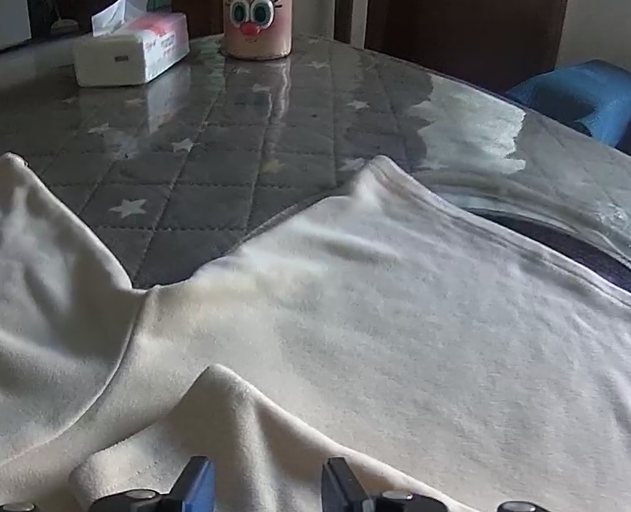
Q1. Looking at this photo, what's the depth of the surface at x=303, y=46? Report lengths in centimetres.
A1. Its depth is about 70 cm.

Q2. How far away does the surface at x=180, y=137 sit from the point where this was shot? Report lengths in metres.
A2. Depth: 0.43 m.

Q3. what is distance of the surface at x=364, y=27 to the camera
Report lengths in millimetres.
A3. About 2324 mm.

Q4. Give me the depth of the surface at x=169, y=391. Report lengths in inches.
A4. 8 in, roughly.

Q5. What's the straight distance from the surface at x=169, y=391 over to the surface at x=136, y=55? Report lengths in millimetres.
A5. It comes to 421 mm.

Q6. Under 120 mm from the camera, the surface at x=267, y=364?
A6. no

